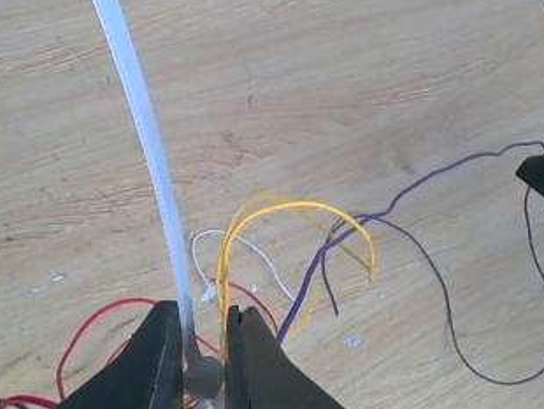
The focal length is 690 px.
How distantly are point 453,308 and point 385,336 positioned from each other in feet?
0.24

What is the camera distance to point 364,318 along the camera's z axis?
531mm

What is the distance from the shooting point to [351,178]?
1.912ft

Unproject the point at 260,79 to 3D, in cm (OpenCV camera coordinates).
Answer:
(-1.1, -10.4, 58.6)

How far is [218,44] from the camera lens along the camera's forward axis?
584 mm

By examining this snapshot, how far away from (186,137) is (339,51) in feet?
0.60

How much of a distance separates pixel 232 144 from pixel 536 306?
11.68 inches

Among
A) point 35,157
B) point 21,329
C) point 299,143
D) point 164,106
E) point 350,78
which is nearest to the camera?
point 21,329

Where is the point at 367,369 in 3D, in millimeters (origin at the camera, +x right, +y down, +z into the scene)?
(70, 123, 514)

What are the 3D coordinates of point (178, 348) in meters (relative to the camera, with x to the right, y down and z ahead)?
(-0.017, 0.026, 0.121)

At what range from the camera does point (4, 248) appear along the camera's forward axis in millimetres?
438

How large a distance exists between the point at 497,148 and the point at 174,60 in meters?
0.32

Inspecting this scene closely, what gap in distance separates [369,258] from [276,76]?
174 millimetres

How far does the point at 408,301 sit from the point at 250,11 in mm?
283

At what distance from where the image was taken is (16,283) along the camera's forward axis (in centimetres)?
43.2

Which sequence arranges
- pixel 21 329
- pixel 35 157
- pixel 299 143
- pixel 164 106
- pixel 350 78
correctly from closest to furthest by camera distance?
pixel 21 329, pixel 35 157, pixel 164 106, pixel 299 143, pixel 350 78

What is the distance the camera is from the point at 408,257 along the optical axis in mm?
573

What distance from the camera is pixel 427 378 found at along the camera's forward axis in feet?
1.75

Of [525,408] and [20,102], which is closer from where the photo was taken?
[20,102]

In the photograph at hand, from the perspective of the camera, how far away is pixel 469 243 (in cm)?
60.7

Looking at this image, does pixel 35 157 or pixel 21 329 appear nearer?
pixel 21 329

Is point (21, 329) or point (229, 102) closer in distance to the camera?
point (21, 329)

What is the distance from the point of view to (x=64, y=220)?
1.520ft
